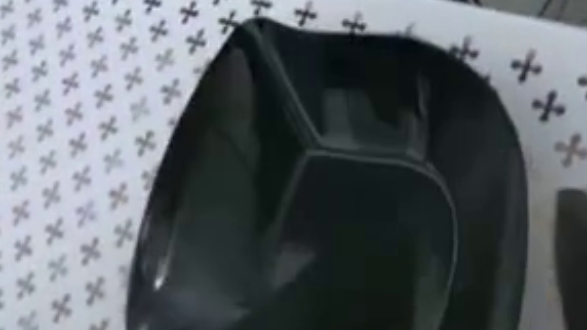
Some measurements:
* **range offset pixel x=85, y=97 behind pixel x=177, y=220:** 7.3 centimetres
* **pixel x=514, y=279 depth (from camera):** 11.1 centimetres
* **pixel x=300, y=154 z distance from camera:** 13.7 centimetres
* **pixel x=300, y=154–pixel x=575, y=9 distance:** 113.9 centimetres
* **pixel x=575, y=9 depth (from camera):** 112.0 centimetres
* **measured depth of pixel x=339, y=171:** 13.2 centimetres
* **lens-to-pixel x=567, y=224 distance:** 9.3 centimetres
